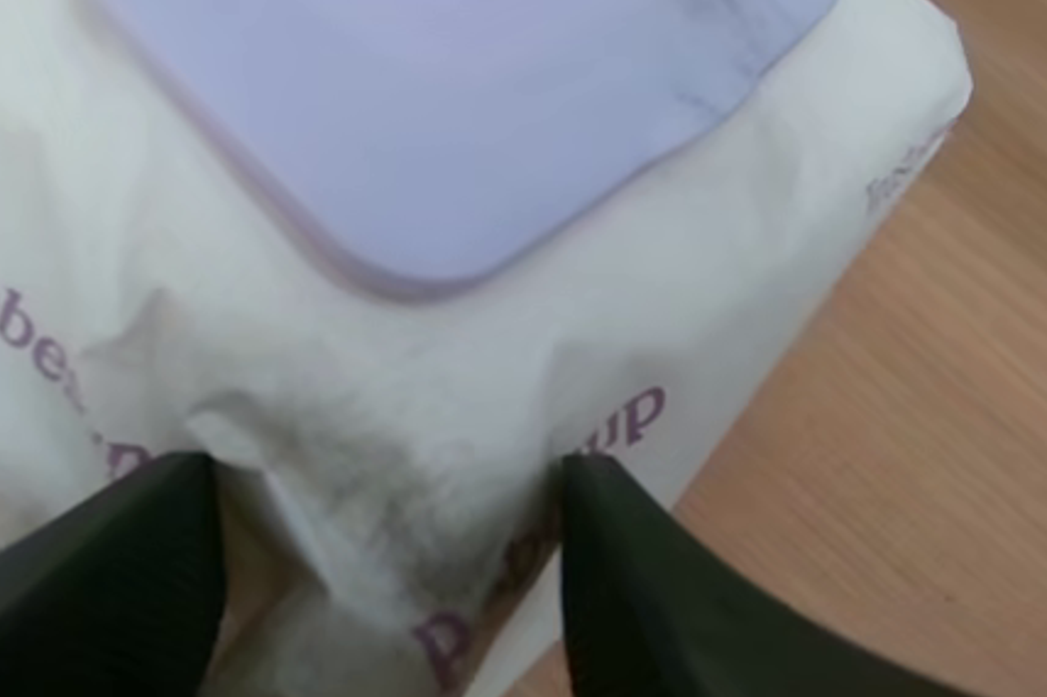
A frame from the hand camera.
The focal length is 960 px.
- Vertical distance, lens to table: 16.1cm
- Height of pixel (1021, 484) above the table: 0.0cm
